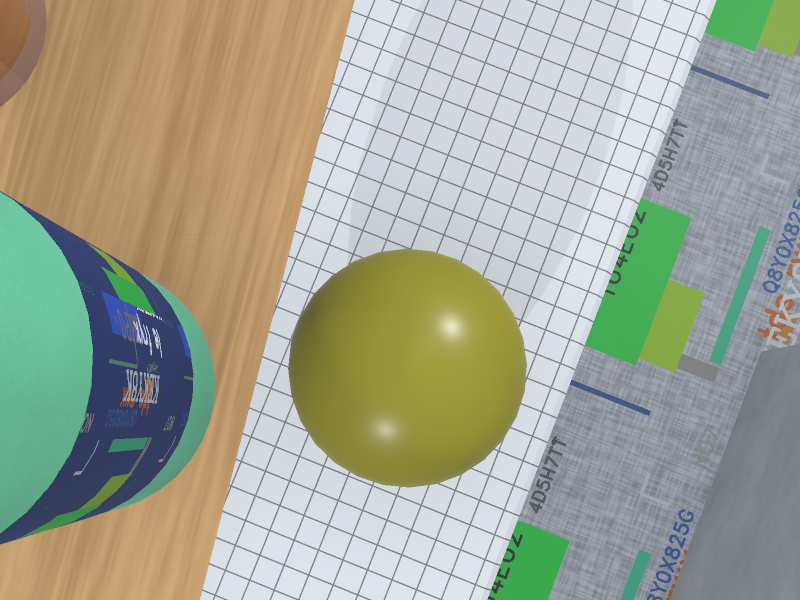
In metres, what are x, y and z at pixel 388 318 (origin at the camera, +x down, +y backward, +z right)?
(0.005, -0.315, -0.003)

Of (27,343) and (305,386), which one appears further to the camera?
(305,386)

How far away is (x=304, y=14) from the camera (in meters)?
0.389

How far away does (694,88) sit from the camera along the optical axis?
1.300 meters

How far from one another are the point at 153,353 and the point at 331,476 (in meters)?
0.105

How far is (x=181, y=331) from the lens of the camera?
1.095 ft

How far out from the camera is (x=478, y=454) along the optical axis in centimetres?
32.9

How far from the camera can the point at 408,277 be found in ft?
1.056

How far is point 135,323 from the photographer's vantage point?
271mm

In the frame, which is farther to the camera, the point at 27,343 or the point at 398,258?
the point at 398,258

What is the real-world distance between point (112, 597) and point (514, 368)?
0.145 meters

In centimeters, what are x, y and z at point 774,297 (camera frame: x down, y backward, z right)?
(-0.3, -127.7, 39.2)

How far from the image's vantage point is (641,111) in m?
0.386

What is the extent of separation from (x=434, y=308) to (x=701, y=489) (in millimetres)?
1007

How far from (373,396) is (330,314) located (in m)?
0.026

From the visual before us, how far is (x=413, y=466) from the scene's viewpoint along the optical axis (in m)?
0.322

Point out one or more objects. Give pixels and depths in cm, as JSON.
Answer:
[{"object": "ball", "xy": [407, 368], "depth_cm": 31.1}]

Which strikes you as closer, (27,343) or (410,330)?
(27,343)
